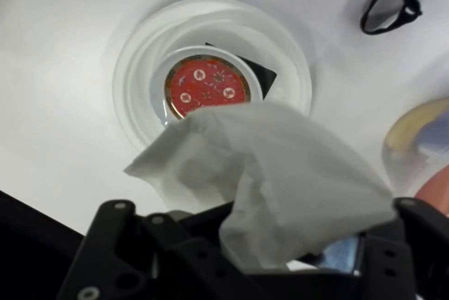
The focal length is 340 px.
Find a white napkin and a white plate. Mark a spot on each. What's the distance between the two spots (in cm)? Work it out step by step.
White napkin: at (282, 167), depth ≈ 13.0 cm
White plate: at (128, 75), depth ≈ 26.6 cm
Gap in the image plane ≈ 10.6 cm
Depth gap = 26.6 - 13.0 = 13.6 cm
Total distance = sqrt(gap in the image plane^2 + depth gap^2) = sqrt(10.6^2 + 13.6^2) = 17.2 cm
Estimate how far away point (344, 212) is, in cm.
11.4
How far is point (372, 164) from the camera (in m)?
0.287
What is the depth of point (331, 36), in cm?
23.6
